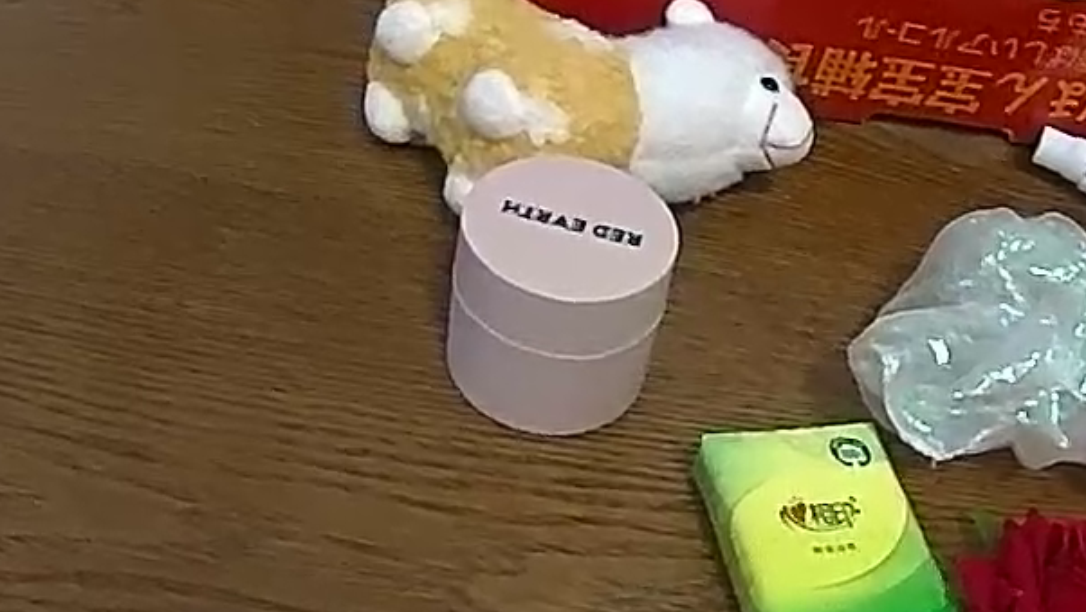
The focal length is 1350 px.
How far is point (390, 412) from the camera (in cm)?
34.5
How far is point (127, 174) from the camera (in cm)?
38.5
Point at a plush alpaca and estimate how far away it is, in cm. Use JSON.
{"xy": [598, 85], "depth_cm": 37.1}
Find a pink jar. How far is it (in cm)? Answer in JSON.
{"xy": [556, 298], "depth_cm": 31.6}
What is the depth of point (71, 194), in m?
0.37
